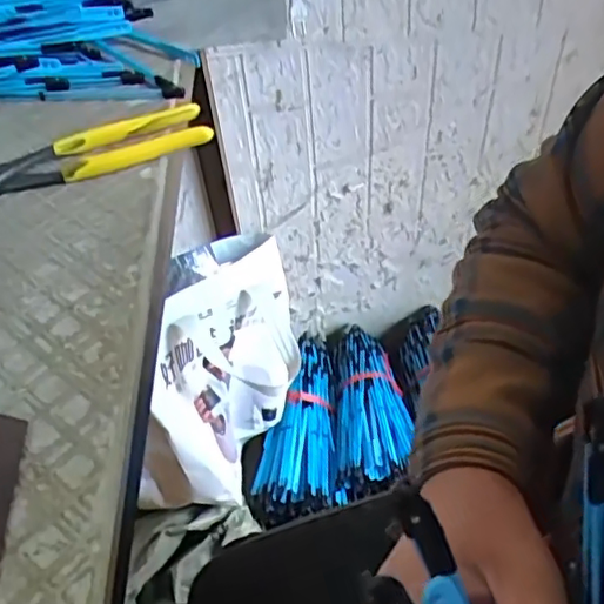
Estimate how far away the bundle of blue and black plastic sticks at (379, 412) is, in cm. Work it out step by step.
Edge pixels: (359, 327), (358, 499)
Actual span ≈ 26.6 cm
Span in pixels = √((359 - 358)² + (499 - 327)²) = 172 px
Focal length ≈ 680 px
Distance from the camera = focal length · actual span / span in pixels = 680 · 26.6 / 172 = 105.2 cm
